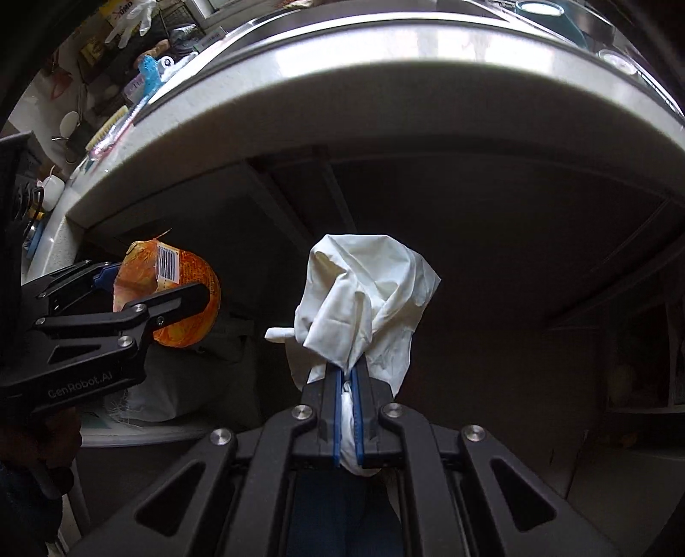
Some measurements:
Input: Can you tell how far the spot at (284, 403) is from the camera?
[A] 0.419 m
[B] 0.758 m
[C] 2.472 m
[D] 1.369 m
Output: [B]
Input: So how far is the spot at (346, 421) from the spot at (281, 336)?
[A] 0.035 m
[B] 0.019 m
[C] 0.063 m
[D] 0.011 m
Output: [C]
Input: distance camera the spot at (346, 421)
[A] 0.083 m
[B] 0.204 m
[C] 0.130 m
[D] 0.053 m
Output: [A]
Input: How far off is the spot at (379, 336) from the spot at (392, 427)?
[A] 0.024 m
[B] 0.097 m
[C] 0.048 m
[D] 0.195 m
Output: [C]
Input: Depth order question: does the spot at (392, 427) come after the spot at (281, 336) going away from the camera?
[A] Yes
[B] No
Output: [B]
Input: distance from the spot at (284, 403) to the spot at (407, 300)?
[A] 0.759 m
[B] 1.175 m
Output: [A]
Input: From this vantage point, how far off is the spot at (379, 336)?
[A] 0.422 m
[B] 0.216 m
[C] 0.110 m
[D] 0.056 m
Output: [C]
